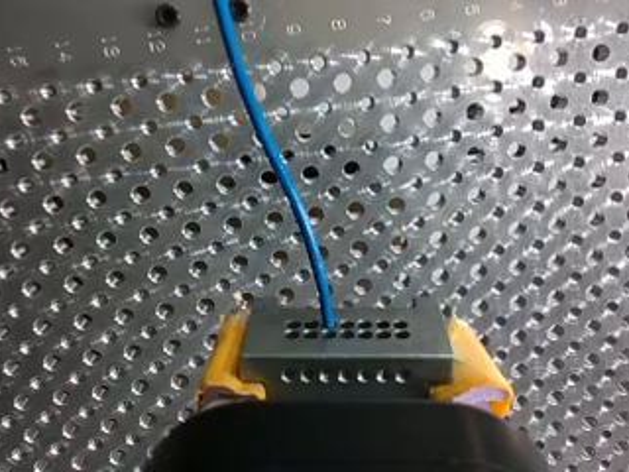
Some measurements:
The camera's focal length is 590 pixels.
[INFO] point (333,221) distance from lens (meters): 0.29
[INFO] point (624,160) depth (meters): 0.29
[INFO] measured depth of point (433,65) (meters): 0.27
[INFO] viewer distance to point (219,99) (meters): 0.27
[INFO] viewer distance to point (317,140) (meters): 0.28
[INFO] Euclidean point (193,384)–point (433,65) (meters): 0.20
[INFO] depth to point (193,384) (meters): 0.31
